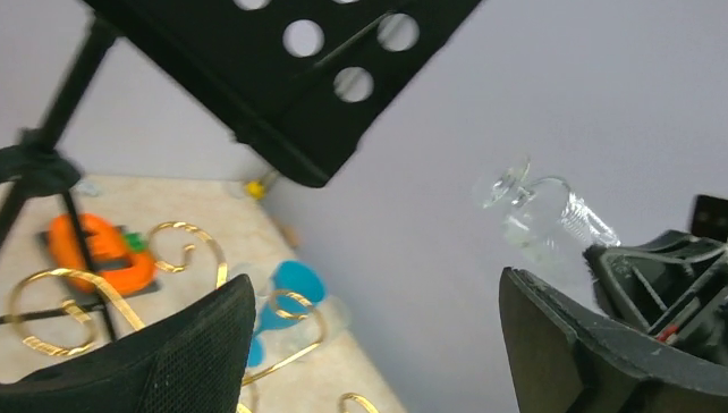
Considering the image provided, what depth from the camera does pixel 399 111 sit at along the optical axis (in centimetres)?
100.8

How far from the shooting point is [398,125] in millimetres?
1011

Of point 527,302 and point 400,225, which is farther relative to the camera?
point 400,225

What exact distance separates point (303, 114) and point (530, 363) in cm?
24.4

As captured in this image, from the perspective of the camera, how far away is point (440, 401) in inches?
38.34

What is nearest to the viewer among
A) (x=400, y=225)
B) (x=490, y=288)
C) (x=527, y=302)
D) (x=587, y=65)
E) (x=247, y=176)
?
(x=527, y=302)

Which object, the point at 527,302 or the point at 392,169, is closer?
the point at 527,302

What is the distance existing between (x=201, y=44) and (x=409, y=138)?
712 millimetres

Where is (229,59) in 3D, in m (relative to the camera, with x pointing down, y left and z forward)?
(-0.093, 0.085, 0.317)

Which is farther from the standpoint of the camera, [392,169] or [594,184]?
[392,169]

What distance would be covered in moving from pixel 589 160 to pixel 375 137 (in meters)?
0.428

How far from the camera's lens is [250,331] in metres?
0.142

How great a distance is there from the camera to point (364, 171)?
3.474 ft

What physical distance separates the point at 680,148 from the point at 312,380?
70.2 cm

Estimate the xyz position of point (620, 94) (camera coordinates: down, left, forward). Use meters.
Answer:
(-0.182, -0.419, 0.782)

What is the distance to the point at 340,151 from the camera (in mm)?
332

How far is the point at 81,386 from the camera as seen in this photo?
6.6 centimetres

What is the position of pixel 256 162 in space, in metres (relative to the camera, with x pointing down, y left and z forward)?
(-0.098, 0.241, 1.120)

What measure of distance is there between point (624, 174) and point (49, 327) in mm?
854

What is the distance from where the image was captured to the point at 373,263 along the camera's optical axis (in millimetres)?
1053

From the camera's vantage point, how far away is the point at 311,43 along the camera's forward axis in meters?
0.315

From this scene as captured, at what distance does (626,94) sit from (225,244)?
0.751m

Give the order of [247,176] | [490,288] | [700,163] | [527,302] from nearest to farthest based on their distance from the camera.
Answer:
[527,302] → [700,163] → [490,288] → [247,176]
